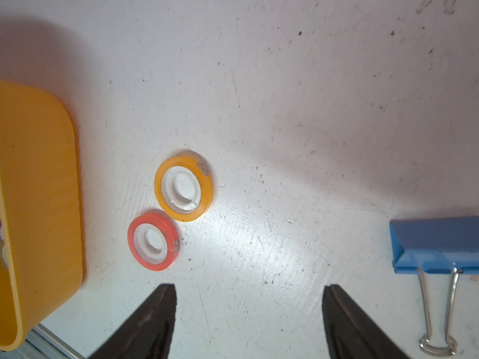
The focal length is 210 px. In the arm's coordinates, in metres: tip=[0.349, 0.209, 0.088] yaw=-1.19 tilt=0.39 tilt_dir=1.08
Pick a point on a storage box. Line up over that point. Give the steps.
Storage box: at (40, 188)
Where the gripper would land: (280, 230)
Gap right in the image: about -0.207 m
Gap up in the image: about 0.027 m
Image right, in the arm's axes = (cos(yaw), sin(yaw)) = (cos(-1.19), sin(-1.19)) = (0.372, -0.928)
Image up, in the arm's axes = (-sin(yaw), cos(yaw)) = (0.928, 0.372)
Move = gap right * image right + gap up * image up = -0.207 * (0.372, -0.928) + 0.027 * (0.928, 0.372) = (-0.052, 0.202) m
Goal = tip + move = (0.349, 0.209) + (-0.052, 0.202) = (0.297, 0.411) m
Length of the move = sqrt((-0.052)^2 + 0.202^2) = 0.209 m
Lined up before the move (within 0.02 m)? 0.209 >= 0.02, so no
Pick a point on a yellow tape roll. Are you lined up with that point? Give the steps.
Yellow tape roll: at (203, 194)
Where the gripper would land: (280, 230)
Gap right in the image: about -0.065 m
Gap up in the image: about 0.025 m
Image right, in the arm's axes = (cos(yaw), sin(yaw)) = (cos(-1.19), sin(-1.19)) = (0.372, -0.928)
Image up, in the arm's axes = (-sin(yaw), cos(yaw)) = (0.928, 0.372)
Move = gap right * image right + gap up * image up = -0.065 * (0.372, -0.928) + 0.025 * (0.928, 0.372) = (-0.001, 0.070) m
Goal = tip + move = (0.349, 0.209) + (-0.001, 0.070) = (0.348, 0.279) m
Length of the move = sqrt((-0.001)^2 + 0.070^2) = 0.070 m
Lined up (within 0.02 m)? 0.070 >= 0.02, so no
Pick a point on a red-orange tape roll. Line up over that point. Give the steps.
Red-orange tape roll: at (170, 239)
Where the gripper would land: (280, 230)
Gap right in the image: about -0.102 m
Gap up in the image: about -0.018 m
Image right, in the arm's axes = (cos(yaw), sin(yaw)) = (cos(-1.19), sin(-1.19)) = (0.372, -0.928)
Image up, in the arm's axes = (-sin(yaw), cos(yaw)) = (0.928, 0.372)
Move = gap right * image right + gap up * image up = -0.102 * (0.372, -0.928) + (-0.018) * (0.928, 0.372) = (-0.055, 0.088) m
Goal = tip + move = (0.349, 0.209) + (-0.055, 0.088) = (0.294, 0.297) m
Length of the move = sqrt((-0.055)^2 + 0.088^2) = 0.104 m
Lined up before the move (within 0.02 m)? 0.104 >= 0.02, so no
